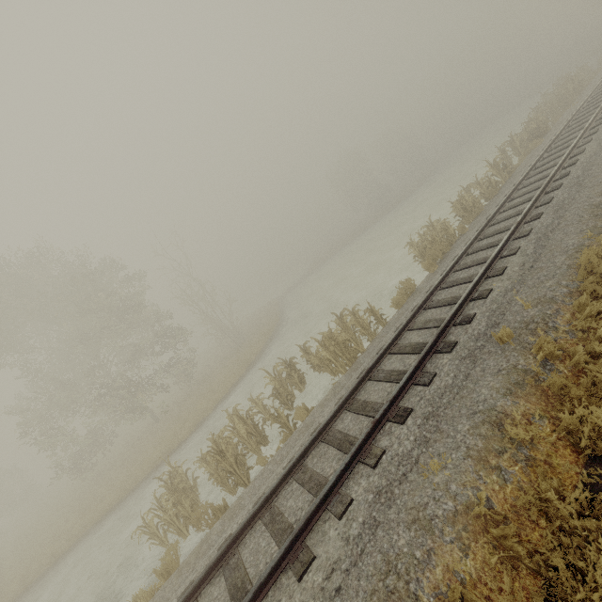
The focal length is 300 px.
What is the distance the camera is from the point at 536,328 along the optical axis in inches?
228

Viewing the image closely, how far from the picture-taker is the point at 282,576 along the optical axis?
15.7 feet

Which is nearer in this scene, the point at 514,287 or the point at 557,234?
the point at 514,287

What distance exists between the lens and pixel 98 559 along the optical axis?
40.2 ft

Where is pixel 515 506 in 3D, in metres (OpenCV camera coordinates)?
(2.80, 2.68, 3.93)

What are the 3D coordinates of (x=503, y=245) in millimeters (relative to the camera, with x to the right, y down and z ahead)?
(6008, -1659, 8922)

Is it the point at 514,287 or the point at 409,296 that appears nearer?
the point at 514,287

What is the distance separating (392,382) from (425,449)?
2055 mm

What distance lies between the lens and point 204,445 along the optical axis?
14992 mm

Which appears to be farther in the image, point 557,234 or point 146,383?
point 146,383

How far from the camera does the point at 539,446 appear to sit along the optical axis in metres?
4.33

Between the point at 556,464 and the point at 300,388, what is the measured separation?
883 cm

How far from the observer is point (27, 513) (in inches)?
1310

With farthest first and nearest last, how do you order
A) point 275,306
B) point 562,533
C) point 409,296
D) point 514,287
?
point 275,306, point 409,296, point 514,287, point 562,533

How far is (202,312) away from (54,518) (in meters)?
18.2

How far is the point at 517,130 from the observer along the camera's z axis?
31.2 metres

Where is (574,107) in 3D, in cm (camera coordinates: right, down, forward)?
(1746, -1235, 1923)

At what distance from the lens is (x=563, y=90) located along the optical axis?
72.0 ft

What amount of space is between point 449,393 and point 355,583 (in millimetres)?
3402

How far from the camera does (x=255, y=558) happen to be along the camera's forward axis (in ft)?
17.9

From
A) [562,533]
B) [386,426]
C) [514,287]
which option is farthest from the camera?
[514,287]
